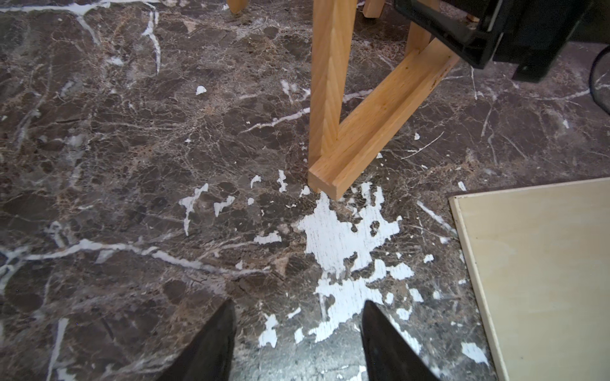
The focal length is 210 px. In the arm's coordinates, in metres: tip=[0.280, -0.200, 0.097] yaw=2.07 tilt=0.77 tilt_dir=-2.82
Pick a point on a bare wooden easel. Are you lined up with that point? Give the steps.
Bare wooden easel: pixel (346, 144)
Where the gripper would land if lowered vertically: (280, 285)
Offset right in the picture ≈ 0.043 m
Offset up in the picture ≈ 0.098 m
Picture right, in the arm's axes = (cos(yaw), sin(yaw)) = (cos(2.07), sin(2.07)) = (-0.479, 0.878)
Picture up, in the arm's axes = (-sin(yaw), cos(yaw)) = (-0.878, -0.479)
Move = offset right × picture right + offset up × picture up = 0.043 × (-0.479, 0.878) + 0.098 × (-0.878, -0.479) = (-0.107, -0.009) m
New position = tip + move = (0.280, -0.200) + (-0.107, -0.009) = (0.173, -0.209) m
Length of the move = √((-0.107)² + (-0.009)²) = 0.107 m
Lined up (within 0.02 m)? 0.107 ≥ 0.02, so no
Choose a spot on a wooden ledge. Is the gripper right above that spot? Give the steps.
Wooden ledge: pixel (371, 124)
Where the gripper would land if lowered vertically: (280, 285)
Offset right in the picture ≈ 0.064 m
Offset up in the picture ≈ 0.114 m
Picture right, in the arm's axes = (cos(yaw), sin(yaw)) = (cos(2.07), sin(2.07)) = (-0.479, 0.878)
Picture up, in the arm's axes = (-sin(yaw), cos(yaw)) = (-0.878, -0.479)
Move = offset right × picture right + offset up × picture up = 0.064 × (-0.479, 0.878) + 0.114 × (-0.878, -0.479) = (-0.131, 0.002) m
New position = tip + move = (0.280, -0.200) + (-0.131, 0.002) = (0.149, -0.198) m
Length of the move = √((-0.131)² + 0.002²) = 0.131 m
Lined up (within 0.02 m)? 0.131 ≥ 0.02, so no
